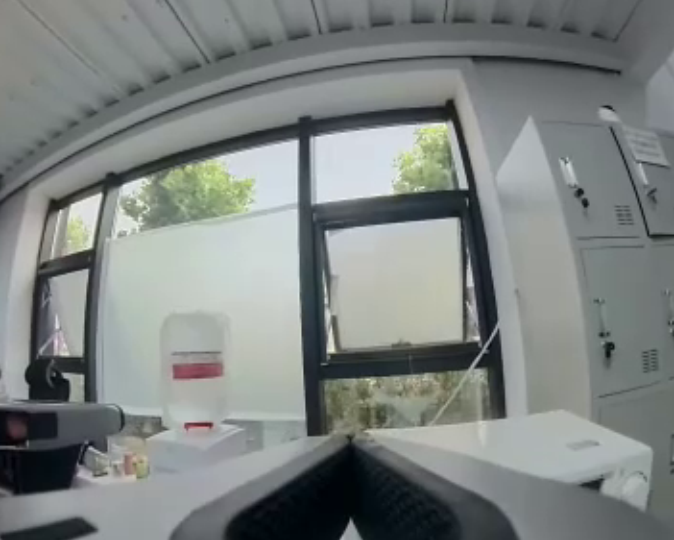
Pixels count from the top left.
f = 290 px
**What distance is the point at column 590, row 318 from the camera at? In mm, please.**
617 millimeters

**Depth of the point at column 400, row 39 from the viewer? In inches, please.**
54.4 inches

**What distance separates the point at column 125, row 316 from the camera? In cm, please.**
174.4 centimeters

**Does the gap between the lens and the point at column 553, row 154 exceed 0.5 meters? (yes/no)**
Yes

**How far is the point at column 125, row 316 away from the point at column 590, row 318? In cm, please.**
242.3 centimeters

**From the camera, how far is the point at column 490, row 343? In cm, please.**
126.4 centimeters

